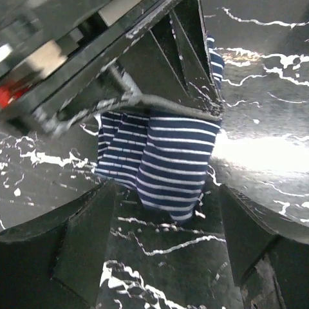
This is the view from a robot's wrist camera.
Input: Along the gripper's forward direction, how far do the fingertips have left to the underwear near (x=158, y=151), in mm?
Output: Still 25 mm.
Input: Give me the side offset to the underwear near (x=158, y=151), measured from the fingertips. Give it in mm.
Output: Should be 6 mm to the left.
